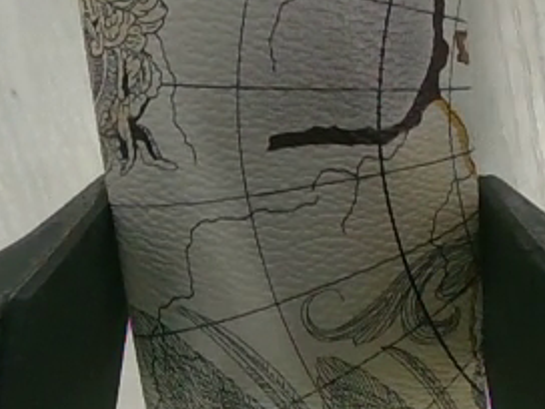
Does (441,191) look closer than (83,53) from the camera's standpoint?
Yes

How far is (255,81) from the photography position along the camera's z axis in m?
0.115

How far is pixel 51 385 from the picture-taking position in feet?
0.328

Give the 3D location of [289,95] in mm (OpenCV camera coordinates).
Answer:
(3, -16, 115)

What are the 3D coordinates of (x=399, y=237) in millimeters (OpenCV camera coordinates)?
(20, 5, 122)

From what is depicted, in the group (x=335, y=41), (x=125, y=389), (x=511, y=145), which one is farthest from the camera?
(x=125, y=389)

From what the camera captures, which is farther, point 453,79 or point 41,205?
point 41,205

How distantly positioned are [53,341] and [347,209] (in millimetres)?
46

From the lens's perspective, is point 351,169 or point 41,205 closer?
point 351,169

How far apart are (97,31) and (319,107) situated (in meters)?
0.036

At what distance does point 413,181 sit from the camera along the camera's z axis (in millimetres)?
119

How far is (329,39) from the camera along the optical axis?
0.113 meters

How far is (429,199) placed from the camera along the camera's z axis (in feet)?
0.396

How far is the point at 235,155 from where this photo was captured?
11.8 cm

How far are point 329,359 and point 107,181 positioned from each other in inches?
1.78

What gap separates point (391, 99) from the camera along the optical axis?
11.6cm

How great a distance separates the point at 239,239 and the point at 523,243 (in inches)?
1.66

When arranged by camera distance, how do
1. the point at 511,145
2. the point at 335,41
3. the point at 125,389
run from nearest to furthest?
the point at 335,41 → the point at 511,145 → the point at 125,389

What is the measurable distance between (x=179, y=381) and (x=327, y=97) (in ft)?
0.173

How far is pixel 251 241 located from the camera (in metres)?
0.122

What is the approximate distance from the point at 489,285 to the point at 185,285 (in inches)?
1.97

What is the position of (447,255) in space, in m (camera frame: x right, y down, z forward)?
(0.028, 0.008, 0.124)

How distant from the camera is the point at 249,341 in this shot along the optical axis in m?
0.128
